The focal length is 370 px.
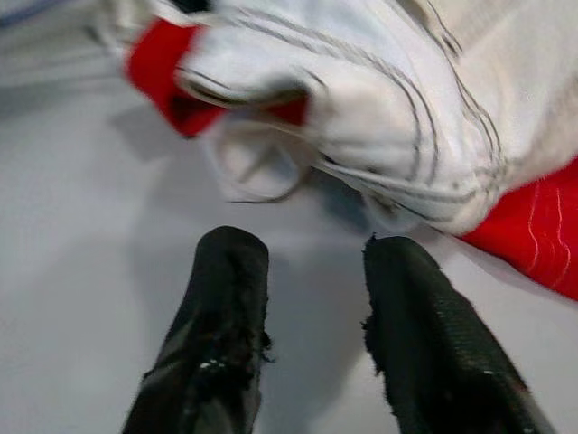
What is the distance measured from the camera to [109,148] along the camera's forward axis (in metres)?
0.203

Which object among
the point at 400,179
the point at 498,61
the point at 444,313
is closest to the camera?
the point at 444,313

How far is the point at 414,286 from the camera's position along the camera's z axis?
73 mm

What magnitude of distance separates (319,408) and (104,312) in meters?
0.091

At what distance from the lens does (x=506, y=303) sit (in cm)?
17.0

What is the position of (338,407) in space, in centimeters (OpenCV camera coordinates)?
(1.8, 6.9, 12.7)

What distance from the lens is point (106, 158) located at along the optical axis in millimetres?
199

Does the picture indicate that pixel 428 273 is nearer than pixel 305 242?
Yes

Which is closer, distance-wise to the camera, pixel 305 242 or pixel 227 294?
pixel 227 294

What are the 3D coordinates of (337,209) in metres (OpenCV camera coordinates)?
(0.026, -0.002, 0.189)

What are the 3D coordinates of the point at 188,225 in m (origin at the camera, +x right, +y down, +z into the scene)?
(-0.048, 0.006, 0.176)

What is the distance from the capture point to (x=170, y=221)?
17.6 centimetres

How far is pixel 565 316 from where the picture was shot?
170mm

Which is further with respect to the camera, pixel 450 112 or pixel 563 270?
pixel 563 270

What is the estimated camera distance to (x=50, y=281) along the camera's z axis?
0.150 m

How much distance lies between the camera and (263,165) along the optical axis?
0.600ft

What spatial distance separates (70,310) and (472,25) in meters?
0.199

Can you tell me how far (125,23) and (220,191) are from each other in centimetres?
16.8

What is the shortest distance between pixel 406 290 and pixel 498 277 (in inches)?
5.24

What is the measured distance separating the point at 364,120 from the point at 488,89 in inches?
2.94

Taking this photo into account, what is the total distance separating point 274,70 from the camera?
0.101 metres

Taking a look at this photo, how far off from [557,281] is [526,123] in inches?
3.37

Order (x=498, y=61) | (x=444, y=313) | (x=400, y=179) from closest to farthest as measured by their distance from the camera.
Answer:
(x=444, y=313) < (x=400, y=179) < (x=498, y=61)
